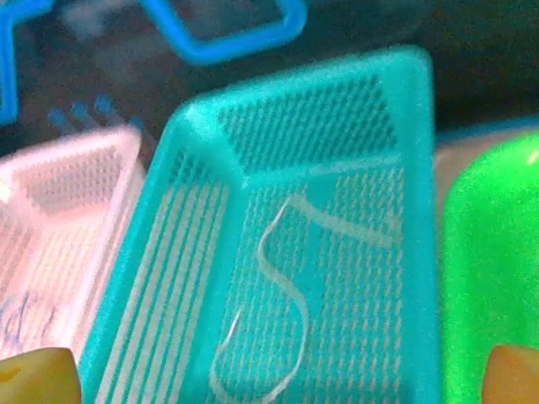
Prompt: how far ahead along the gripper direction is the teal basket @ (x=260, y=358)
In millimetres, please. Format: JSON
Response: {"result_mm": 264}

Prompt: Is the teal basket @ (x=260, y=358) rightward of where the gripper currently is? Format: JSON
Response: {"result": false}

